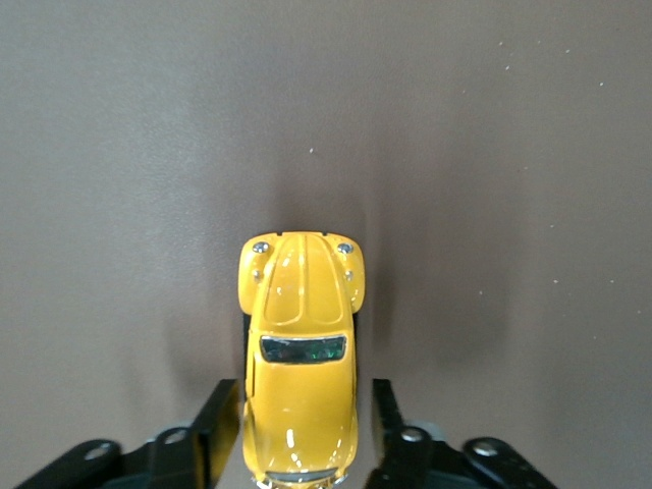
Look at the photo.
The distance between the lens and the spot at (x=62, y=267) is 0.15 meters.
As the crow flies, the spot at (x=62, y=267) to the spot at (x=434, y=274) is 0.15 meters.
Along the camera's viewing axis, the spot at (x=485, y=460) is 0.10 meters out.
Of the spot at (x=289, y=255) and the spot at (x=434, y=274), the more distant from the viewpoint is the spot at (x=434, y=274).
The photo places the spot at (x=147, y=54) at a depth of 0.14 meters.
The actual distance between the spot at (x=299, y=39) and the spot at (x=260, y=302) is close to 0.10 meters.
